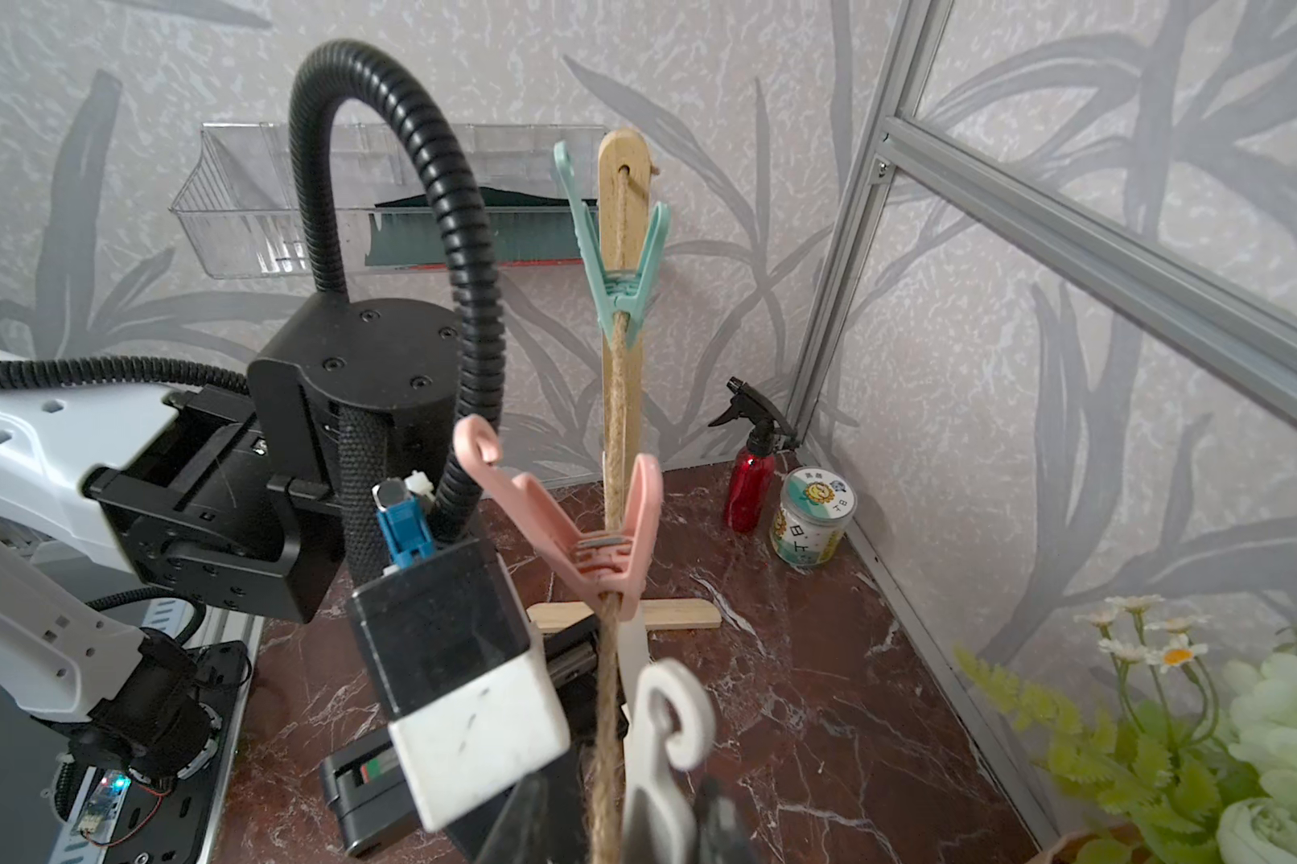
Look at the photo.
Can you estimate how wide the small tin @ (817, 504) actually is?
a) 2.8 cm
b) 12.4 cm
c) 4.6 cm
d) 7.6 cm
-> d) 7.6 cm
